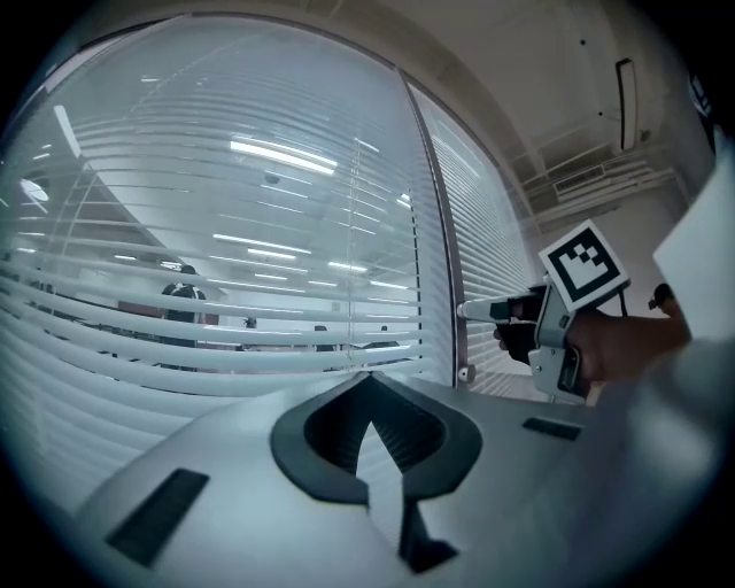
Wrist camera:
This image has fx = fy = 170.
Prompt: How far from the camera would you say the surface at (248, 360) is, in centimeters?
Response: About 12.7cm.

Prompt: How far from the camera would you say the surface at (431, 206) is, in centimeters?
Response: About 28.8cm.

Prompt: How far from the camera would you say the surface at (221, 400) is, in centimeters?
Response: About 10.3cm.

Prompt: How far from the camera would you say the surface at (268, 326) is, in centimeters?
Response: About 14.5cm.

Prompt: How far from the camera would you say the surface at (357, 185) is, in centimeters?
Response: About 21.9cm.

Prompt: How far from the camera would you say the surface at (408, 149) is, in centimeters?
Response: About 29.8cm.

